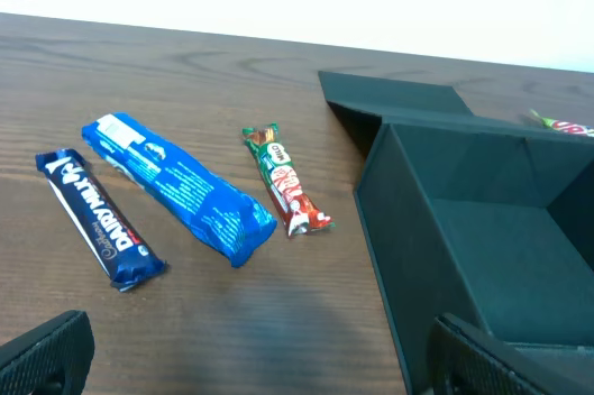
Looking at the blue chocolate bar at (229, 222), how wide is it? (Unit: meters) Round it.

about 0.04 m

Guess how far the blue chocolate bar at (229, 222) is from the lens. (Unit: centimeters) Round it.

about 26 cm

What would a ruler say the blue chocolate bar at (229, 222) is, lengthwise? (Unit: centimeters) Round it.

about 17 cm

